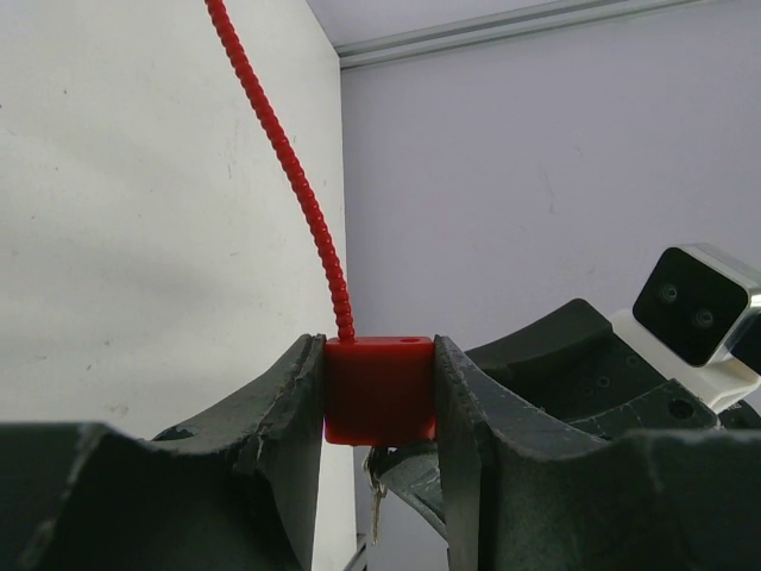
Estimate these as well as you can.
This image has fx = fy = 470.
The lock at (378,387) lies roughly 0.6 in from the fingertips.
